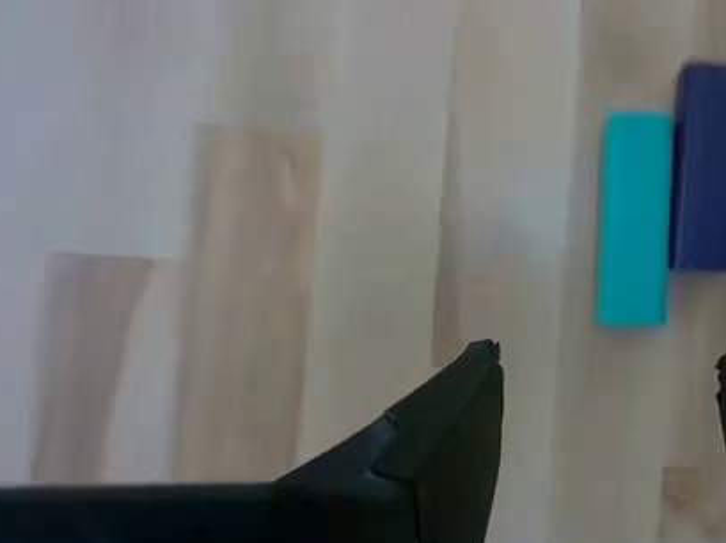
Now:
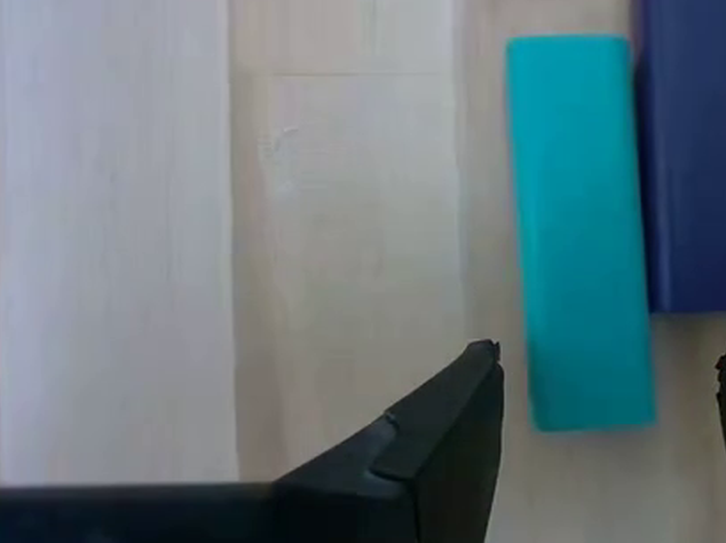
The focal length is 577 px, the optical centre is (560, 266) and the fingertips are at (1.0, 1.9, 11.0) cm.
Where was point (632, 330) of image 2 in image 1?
[658, 275]
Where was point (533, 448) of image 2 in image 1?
[592, 333]
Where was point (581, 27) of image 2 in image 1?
[647, 106]
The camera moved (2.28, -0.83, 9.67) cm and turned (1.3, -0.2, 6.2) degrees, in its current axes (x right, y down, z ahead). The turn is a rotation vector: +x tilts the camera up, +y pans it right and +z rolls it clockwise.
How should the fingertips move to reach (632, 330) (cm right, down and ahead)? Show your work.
Same point in image 1: (658, 275)
Lens distortion: small
Corrected for the turn = (658, 275) rotated by (-1.3, 0.2, -6.2) degrees = (661, 277)
Parallax in y = 277 - 330 = -53 px
Pixels from centre = 277 - 266 = 11 px
Depth = (focal length * move down - pixels from centre * move ahead) / parallax = (577 * (-0.83) - 11 * 9.67) / (-53) = (-478.91 - 106.37) / (-53) = -585.28 / (-53) = 11.0 cm
Right of the camera = (x - centre x) * depth / focal length = (632 - 560) * 11.0 / 577 = 1.4 cm
Down from the camera = (y - centre y) * depth / focal length = (330 - 266) * 11.0 / 577 = 1.2 cm
From the fingertips = (right, down, depth) - fingertips = (1.4, 1.2, 11.0) - (1.0, 1.9, 11.0) = (0.4, -0.7, 0.0) cm
If I closed now, would that point be between the fingertips? yes
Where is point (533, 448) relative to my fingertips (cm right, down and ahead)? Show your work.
Same point in image 1: (592, 333)
Lens distortion: small
Corrected for the turn = (592, 333) rotated by (-1.3, 0.2, -6.2) degrees = (602, 342)
Parallax in y = 342 - 448 = -106 px
Pixels from centre = 342 - 266 = 76 px
Depth = (focal length * move down - pixels from centre * move ahead) / parallax = (577 * (-0.83) - 76 * 9.67) / (-106) = (-478.91 - 734.92) / (-106) = -1213.83 / (-106) = 11.5 cm
Right of the camera = (x - centre x) * depth / focal length = (533 - 560) * 11.5 / 577 = -0.5 cm
Down from the camera = (y - centre y) * depth / focal length = (448 - 266) * 11.5 / 577 = 3.6 cm
From the fingertips = (right, down, depth) - fingertips = (-0.5, 3.6, 11.5) - (1.0, 1.9, 11.0) = (-1.5, 1.7, 0.5) cm
If I closed now, would that point be between the fingertips? maybe
